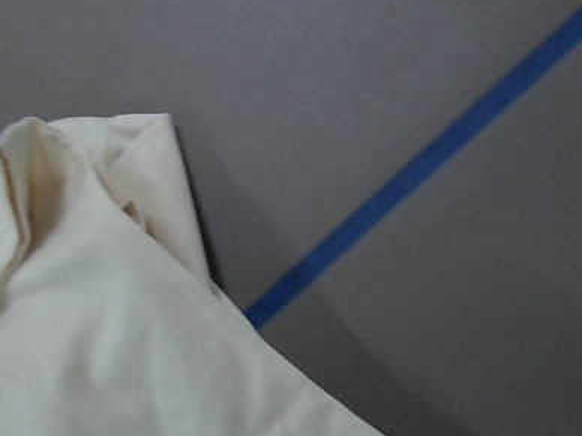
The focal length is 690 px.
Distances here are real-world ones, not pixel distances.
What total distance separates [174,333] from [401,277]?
0.093 m

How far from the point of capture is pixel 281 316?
27.9 cm

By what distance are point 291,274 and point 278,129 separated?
6.3 cm

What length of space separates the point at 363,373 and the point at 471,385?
0.039 meters

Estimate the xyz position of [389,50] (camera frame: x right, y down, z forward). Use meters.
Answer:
(0.040, -0.068, 0.291)

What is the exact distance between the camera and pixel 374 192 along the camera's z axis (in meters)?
0.279

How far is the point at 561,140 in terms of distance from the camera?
10.40 inches

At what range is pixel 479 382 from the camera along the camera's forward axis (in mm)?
253

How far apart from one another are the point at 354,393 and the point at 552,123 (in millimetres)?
125

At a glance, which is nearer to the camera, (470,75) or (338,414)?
(338,414)

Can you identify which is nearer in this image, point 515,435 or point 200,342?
point 515,435

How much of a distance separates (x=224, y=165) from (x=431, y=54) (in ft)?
0.314

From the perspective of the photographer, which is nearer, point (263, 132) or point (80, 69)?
point (263, 132)

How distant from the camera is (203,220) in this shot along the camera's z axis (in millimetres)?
298

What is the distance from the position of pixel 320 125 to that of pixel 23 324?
16.1cm

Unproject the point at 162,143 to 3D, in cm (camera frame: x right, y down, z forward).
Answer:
(-5.5, -3.2, 29.7)

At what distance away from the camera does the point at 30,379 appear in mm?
301

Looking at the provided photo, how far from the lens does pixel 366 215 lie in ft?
0.913

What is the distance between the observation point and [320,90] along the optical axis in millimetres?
295

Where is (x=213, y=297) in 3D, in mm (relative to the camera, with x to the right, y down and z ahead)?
(-31, 32, 274)

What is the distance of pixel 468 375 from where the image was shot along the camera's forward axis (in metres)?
0.255

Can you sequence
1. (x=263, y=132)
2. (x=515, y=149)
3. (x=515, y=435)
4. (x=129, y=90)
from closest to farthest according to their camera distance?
(x=515, y=435) → (x=515, y=149) → (x=263, y=132) → (x=129, y=90)

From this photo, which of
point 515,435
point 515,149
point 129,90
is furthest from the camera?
point 129,90
